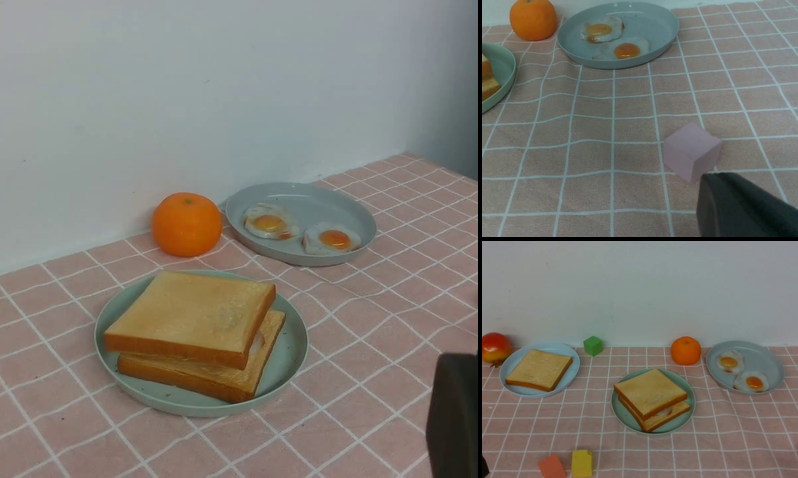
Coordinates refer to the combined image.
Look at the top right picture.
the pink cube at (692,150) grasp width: 0.051 m
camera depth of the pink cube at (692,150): 0.251 m
